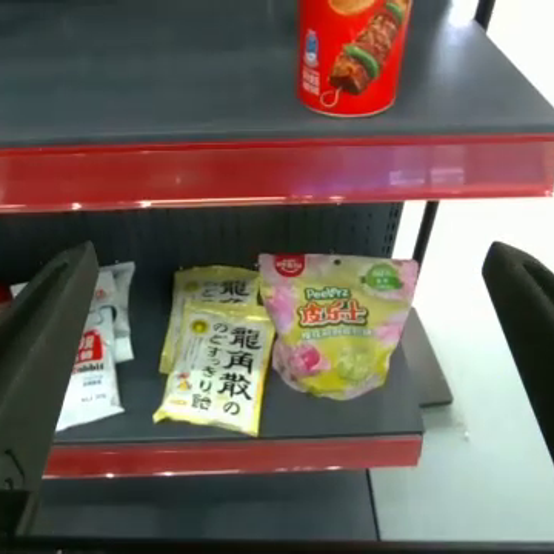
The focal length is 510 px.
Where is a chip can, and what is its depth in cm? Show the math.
Location: (351, 30)
Opposite edges: (300, 58), (402, 58)
Span in the image = 402 - 300 = 102 px
Actual span ≈ 6.1 cm
Distance from the camera = focal length × actual span / span in the image = 510 × 6.1 / 102 = 30.5 cm
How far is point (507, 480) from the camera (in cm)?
112.1
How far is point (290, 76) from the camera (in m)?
0.367
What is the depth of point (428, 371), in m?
1.268
